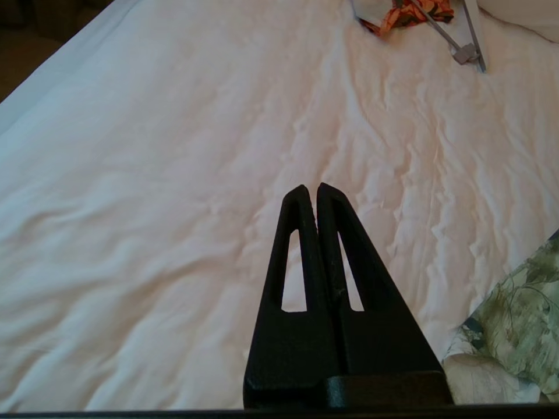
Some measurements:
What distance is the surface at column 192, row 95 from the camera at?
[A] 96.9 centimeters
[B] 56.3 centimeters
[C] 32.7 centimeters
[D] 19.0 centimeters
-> [B] 56.3 centimeters
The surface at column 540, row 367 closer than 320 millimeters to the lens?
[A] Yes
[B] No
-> [B] No
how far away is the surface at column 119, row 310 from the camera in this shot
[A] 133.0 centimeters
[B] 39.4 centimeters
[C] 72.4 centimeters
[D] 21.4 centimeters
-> [B] 39.4 centimeters
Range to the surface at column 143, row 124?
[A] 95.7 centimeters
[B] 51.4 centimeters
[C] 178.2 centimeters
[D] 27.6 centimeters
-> [B] 51.4 centimeters
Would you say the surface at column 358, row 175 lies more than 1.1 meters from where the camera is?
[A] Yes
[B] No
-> [B] No
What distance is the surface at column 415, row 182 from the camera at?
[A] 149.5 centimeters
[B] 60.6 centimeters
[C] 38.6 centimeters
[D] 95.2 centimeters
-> [B] 60.6 centimeters
